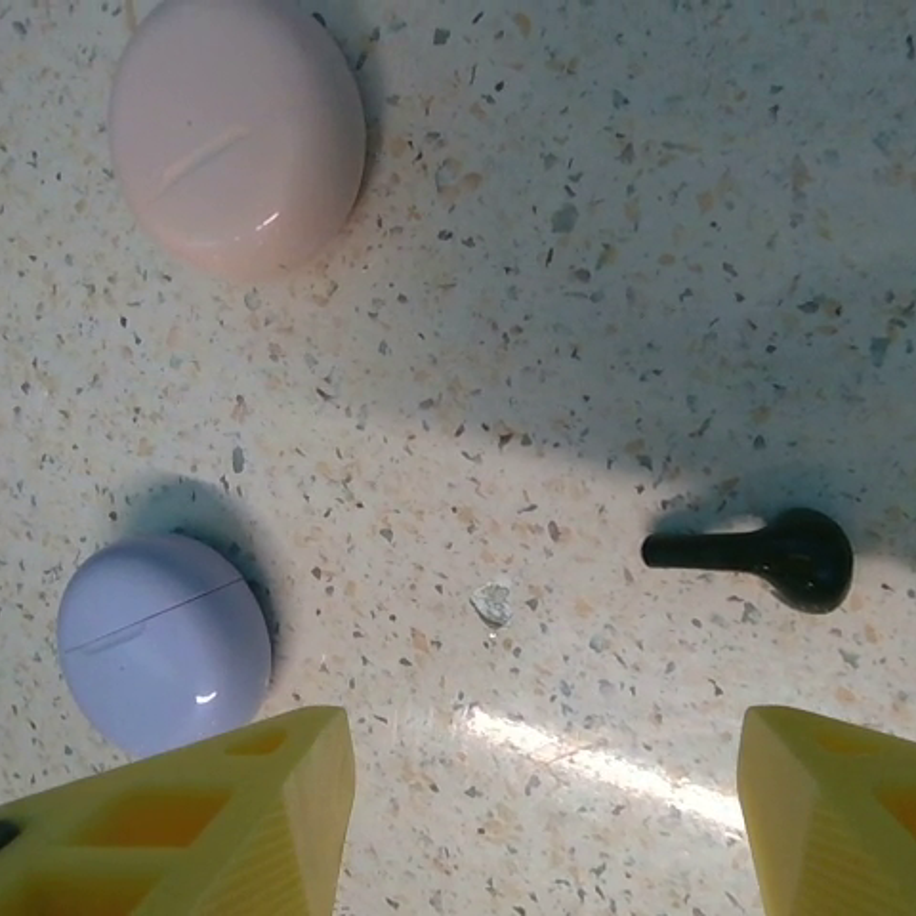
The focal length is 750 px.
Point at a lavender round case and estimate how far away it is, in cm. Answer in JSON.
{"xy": [165, 644], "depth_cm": 14.7}
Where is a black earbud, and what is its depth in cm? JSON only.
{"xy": [760, 558], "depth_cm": 11.8}
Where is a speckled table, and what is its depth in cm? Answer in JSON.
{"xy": [684, 229], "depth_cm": 12.0}
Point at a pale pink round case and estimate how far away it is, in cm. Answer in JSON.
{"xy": [239, 136], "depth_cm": 12.4}
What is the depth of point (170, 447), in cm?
16.5
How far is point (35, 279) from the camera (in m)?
0.171
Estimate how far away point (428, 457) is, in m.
0.143
